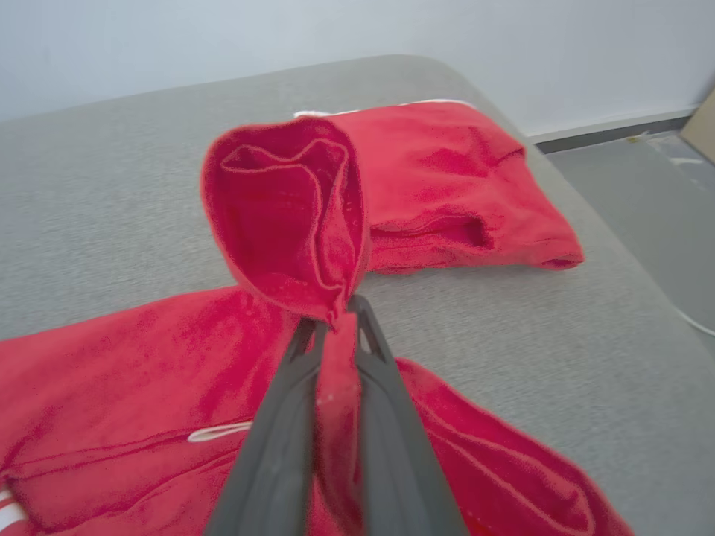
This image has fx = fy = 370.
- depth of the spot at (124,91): 507 millimeters
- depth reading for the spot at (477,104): 387 millimeters
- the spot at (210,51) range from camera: 508 millimeters
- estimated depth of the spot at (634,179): 837 millimeters
